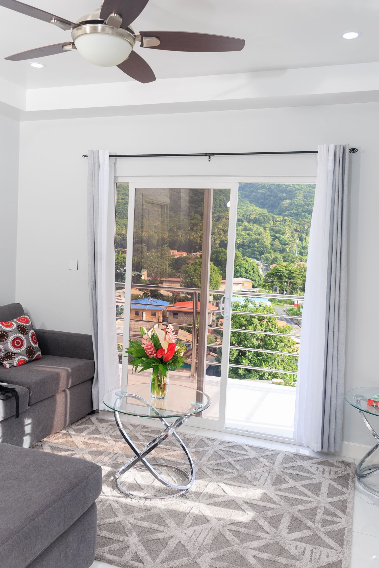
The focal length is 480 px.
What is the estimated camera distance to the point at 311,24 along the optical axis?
276 cm

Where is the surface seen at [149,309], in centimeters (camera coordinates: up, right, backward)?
(-23, -37, -441)

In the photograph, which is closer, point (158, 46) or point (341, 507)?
point (158, 46)

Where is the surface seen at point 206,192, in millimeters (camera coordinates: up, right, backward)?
(787, 151, -4125)

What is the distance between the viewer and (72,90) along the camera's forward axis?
417 centimetres

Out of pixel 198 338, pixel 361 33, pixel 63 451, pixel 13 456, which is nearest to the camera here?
pixel 13 456

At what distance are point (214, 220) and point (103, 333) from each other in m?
1.40

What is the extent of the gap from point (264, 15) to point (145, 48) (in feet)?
2.34

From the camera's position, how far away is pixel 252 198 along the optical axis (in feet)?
13.3

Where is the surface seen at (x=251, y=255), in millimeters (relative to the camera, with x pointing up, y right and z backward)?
(248, 538, -4169)

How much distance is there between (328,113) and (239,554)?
10.1 ft

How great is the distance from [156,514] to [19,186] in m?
3.37

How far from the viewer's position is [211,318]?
4.18 metres

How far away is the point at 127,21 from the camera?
6.61 feet

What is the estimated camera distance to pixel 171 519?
2.76m

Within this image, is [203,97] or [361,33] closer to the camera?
[361,33]

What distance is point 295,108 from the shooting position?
3790 mm

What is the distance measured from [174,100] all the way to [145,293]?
1.69 metres

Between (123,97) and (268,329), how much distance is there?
241 centimetres

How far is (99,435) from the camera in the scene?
3882mm

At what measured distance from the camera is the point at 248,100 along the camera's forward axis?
3673 mm

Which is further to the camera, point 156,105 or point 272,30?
point 156,105

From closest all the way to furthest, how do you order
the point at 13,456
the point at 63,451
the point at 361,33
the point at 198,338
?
the point at 13,456
the point at 361,33
the point at 63,451
the point at 198,338
